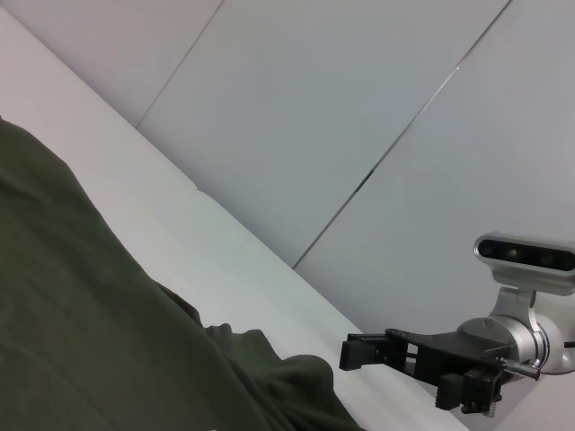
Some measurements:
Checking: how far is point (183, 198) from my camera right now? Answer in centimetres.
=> 80.3
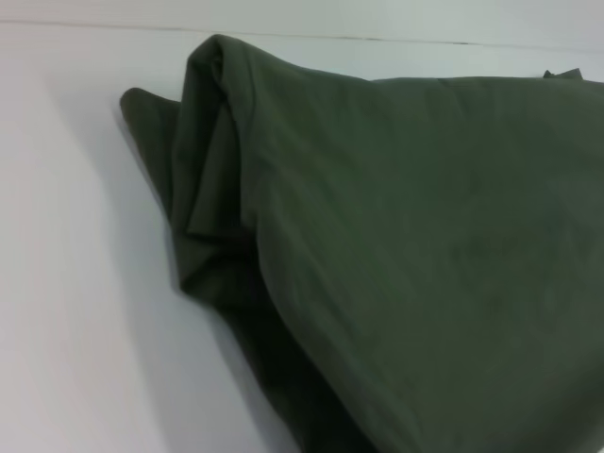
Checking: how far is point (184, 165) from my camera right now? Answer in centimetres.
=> 28.4
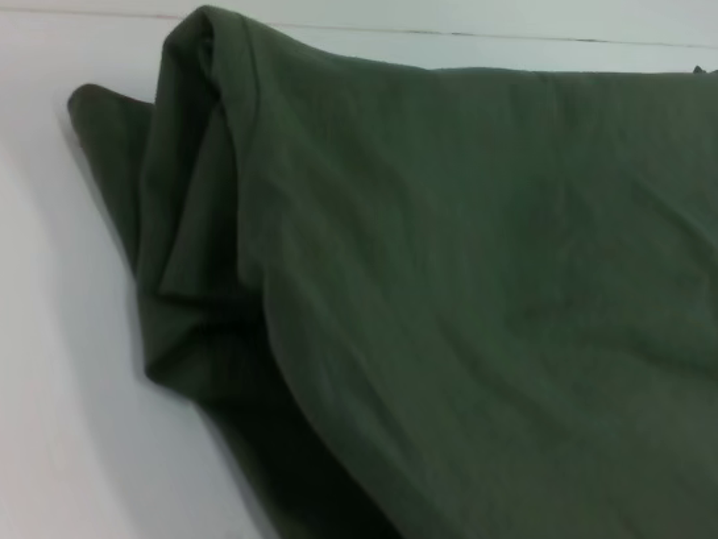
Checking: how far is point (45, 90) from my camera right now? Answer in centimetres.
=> 30.0
